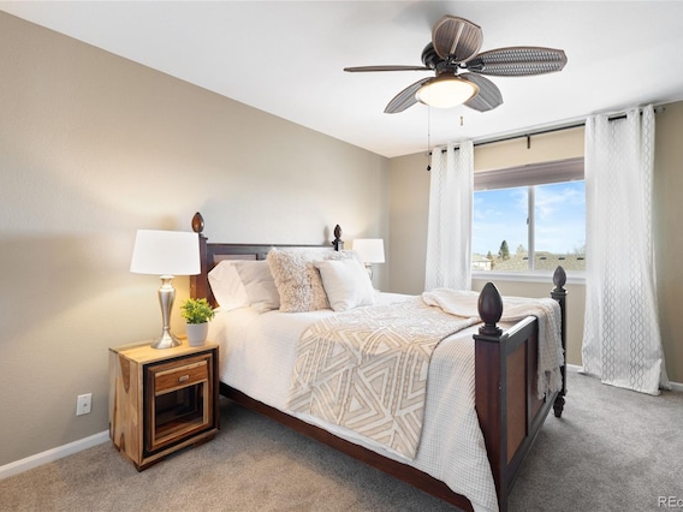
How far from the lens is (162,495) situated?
180 centimetres

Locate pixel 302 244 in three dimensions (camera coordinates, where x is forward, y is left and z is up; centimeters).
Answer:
(374, 41, 12)

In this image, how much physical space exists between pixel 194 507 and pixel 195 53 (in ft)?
8.74

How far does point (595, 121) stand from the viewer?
331 centimetres

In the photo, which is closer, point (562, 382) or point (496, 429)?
point (496, 429)

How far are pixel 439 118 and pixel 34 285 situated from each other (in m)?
3.45

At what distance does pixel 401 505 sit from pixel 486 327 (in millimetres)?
1006

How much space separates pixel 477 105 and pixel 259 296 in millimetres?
2051

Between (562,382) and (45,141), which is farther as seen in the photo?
(562,382)

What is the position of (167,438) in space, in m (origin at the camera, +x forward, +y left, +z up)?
(2.12, 1.02, -1.07)

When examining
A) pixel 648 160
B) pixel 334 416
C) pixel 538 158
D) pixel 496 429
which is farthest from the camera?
pixel 538 158

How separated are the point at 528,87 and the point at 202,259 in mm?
2896

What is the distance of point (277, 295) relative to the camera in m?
2.63

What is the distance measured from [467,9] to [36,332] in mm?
3039

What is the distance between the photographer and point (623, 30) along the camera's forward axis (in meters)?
2.07

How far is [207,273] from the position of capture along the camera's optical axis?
2.82m

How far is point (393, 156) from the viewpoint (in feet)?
16.1

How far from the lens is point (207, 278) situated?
9.19 ft

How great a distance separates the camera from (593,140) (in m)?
3.33

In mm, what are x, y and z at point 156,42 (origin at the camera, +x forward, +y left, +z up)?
(2286, 1170, 1357)

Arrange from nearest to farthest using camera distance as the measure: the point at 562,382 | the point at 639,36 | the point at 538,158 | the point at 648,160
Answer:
1. the point at 639,36
2. the point at 562,382
3. the point at 648,160
4. the point at 538,158

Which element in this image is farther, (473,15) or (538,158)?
(538,158)

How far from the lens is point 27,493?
185 centimetres
